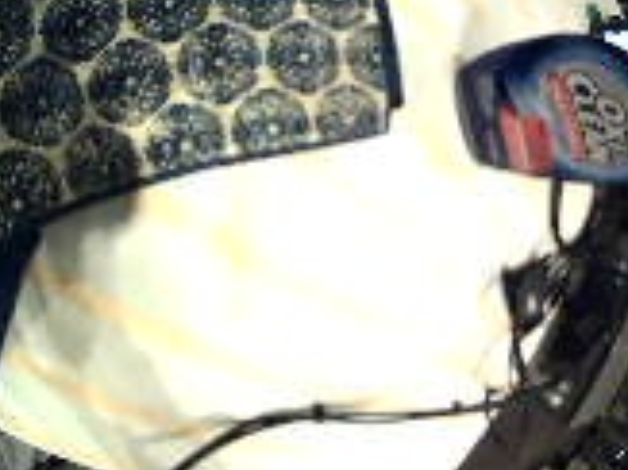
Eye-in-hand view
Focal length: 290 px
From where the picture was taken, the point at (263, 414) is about 18.8 cm away.
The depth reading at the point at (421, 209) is 19.2 cm.
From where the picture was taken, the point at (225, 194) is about 14.6 cm away.
